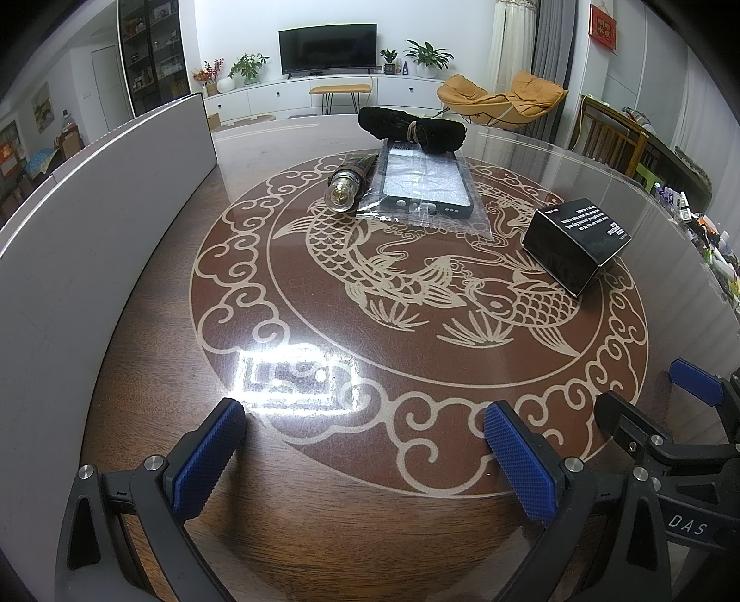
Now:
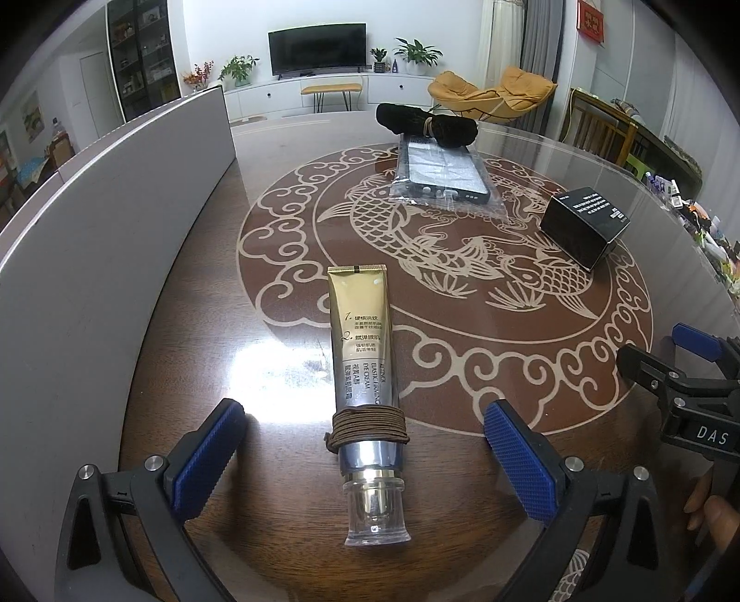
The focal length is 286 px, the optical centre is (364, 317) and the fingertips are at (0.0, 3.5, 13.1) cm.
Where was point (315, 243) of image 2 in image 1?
[264, 264]
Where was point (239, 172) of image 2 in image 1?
[216, 181]
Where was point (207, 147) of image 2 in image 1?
[182, 158]
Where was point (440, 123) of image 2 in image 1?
[424, 127]
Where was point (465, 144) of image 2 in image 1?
[452, 150]
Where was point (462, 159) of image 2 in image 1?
[447, 166]
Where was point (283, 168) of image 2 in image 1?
[257, 177]
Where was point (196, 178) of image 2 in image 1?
[167, 191]
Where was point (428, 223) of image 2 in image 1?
[390, 241]
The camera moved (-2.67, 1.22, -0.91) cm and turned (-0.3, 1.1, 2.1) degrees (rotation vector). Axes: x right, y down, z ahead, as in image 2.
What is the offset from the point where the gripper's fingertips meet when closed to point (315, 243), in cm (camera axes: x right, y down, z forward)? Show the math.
Same point in image 1: (264, 264)
Lens distortion: small
Without the rotation = (264, 264) rotated by (0.3, -1.1, -2.1) degrees = (256, 266)
Disparity in x = 256 − 315 = -59 px
Pixels from centre = 256 − 364 = -108 px
Depth = (focal length × move right − pixels from centre × move ahead) ÷ disparity = (286 × (-2.67) − (-108) × (-0.91)) ÷ (-59) = (-763.62 − 98.28) ÷ (-59) = -861.9 ÷ (-59) = 14.6 cm
Right of the camera ≈ -2.6 cm
Down from the camera ≈ -3.9 cm
Offset = (right, down, depth) − fingertips = (-2.6, -3.9, 14.6) − (0.0, 3.5, 13.1) = (-2.6, -7.4, 1.5) cm
Would the fingertips close on that exact spot? no
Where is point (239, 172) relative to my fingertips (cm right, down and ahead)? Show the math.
Same point in image 1: (216, 181)
Lens distortion: too large to triangulate
Depth by eye ≈ 19.8 cm
Right of the camera ≈ -10.4 cm
Down from the camera ≈ -12.0 cm
Offset = (right, down, depth) − fingertips = (-10.4, -12.0, 19.8) − (0.0, 3.5, 13.1) = (-10.4, -15.5, 6.7) cm
Would the fingertips close on that exact spot? no
